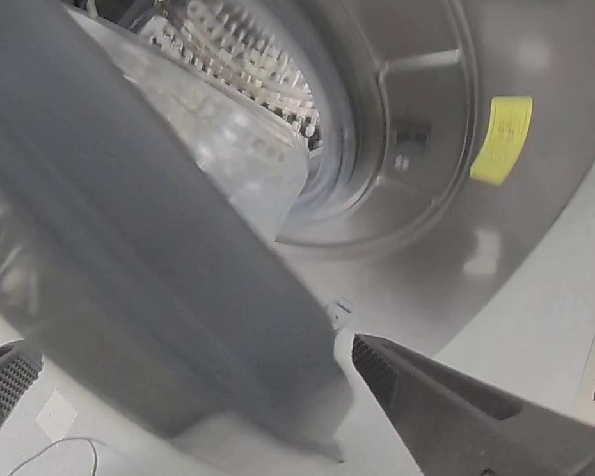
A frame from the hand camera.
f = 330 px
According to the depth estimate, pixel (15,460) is 51 cm from the camera.
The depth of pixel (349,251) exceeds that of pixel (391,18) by 20 cm.
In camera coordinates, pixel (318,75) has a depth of 17 cm.
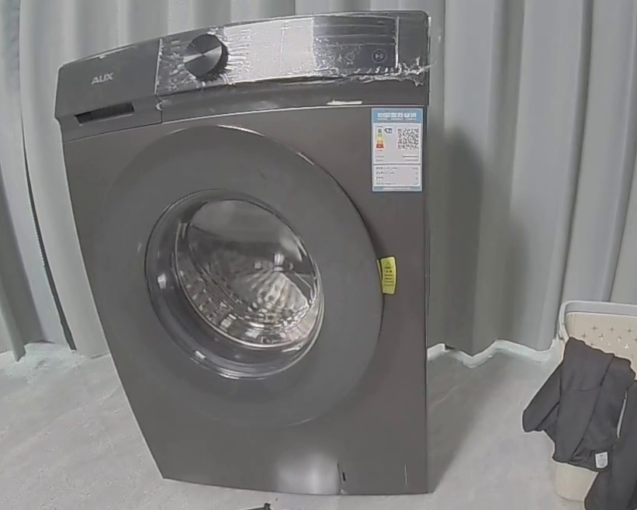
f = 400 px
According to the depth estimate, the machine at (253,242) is 71 cm from the camera.
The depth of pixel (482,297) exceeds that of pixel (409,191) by 57 cm.
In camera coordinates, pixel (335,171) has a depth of 56 cm.
